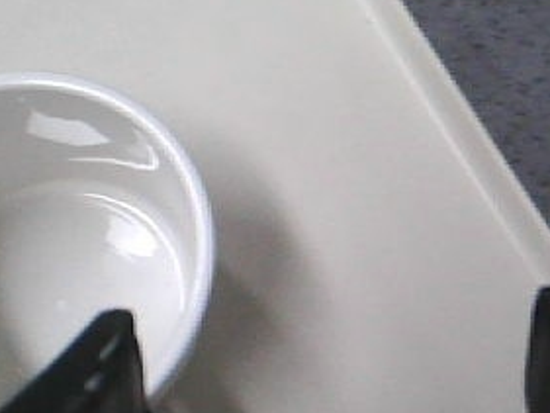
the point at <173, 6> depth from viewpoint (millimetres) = 352
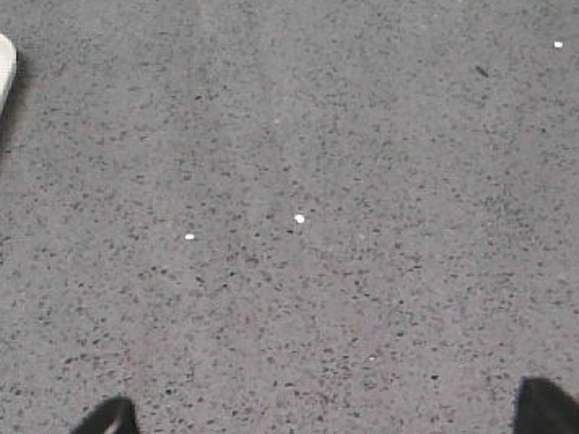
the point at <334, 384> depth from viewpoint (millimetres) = 324
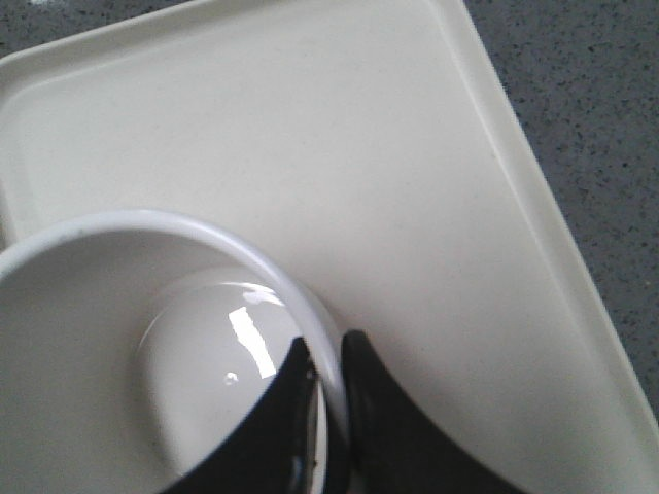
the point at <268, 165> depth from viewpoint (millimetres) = 217
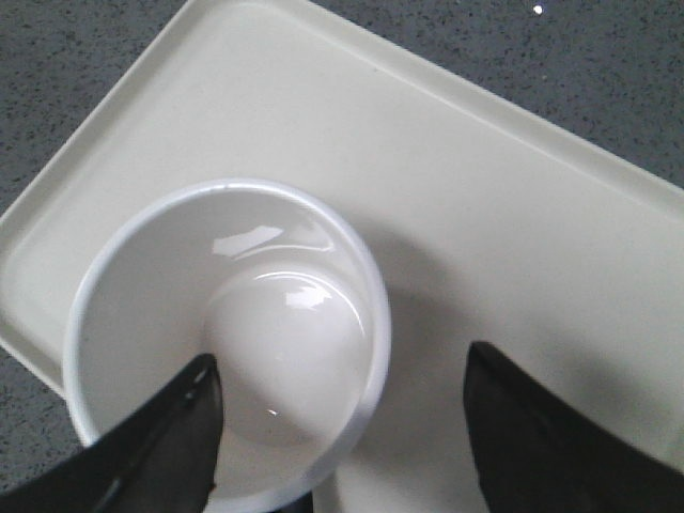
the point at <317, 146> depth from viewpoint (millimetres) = 262
